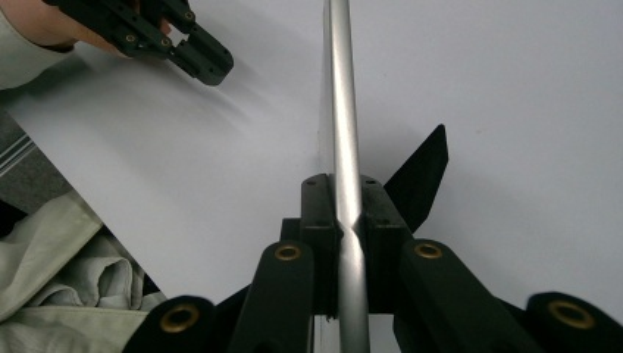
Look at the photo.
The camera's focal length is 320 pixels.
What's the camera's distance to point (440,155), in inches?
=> 9.8
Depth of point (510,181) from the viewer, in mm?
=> 239
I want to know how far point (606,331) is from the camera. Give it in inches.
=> 2.0
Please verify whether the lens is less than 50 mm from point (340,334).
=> no
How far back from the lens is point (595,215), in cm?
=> 22.4
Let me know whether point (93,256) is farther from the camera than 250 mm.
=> yes
